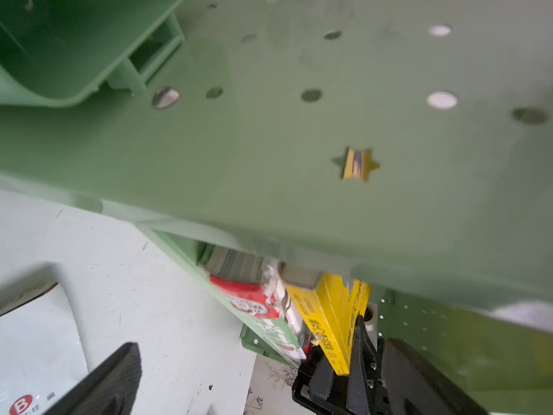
Query: Along the viewing direction, how far away is the surface at (145, 114)? No need to be exact.
Result: 0.08 m.
Query: how far away is the surface at (235, 57) from the camera in this shot
No need to be exact.
Result: 0.09 m.
Query: What's the range from the camera to the surface at (53, 340)? No need to be exact.
Result: 0.15 m.
Query: Need depth of the surface at (449, 391) from the camera. No need to be exact.
Result: 0.07 m.
Query: Now find how far the surface at (77, 373) is from the surface at (145, 114). No need to be exact.
Result: 0.20 m.
